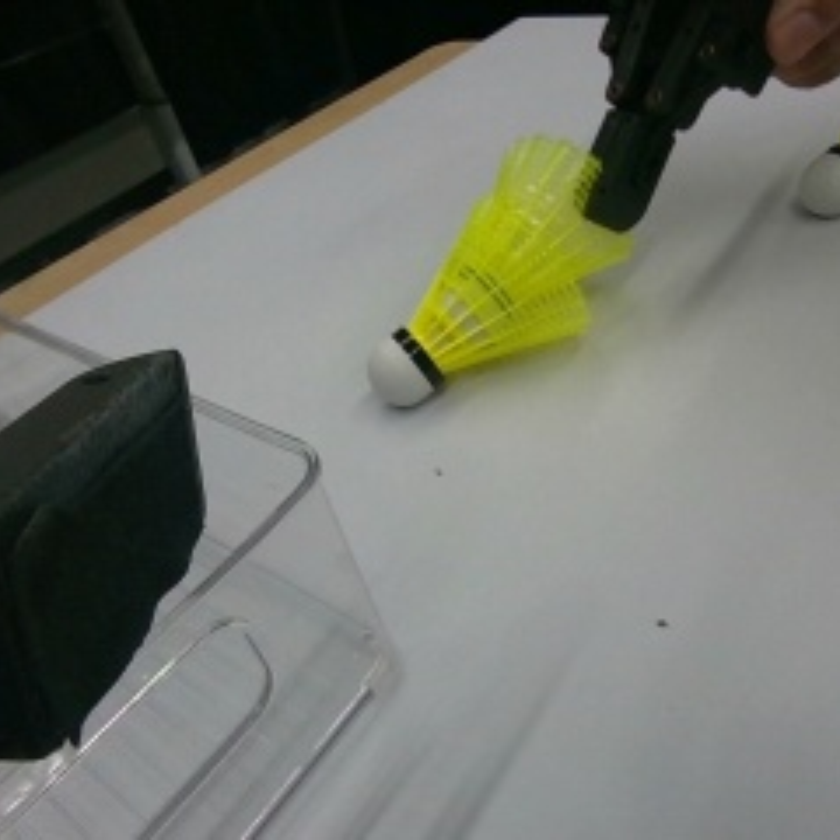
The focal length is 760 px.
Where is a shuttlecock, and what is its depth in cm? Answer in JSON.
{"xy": [502, 306], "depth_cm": 28.9}
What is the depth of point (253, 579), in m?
0.151
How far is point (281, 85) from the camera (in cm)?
197.0
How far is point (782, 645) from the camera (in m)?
0.194
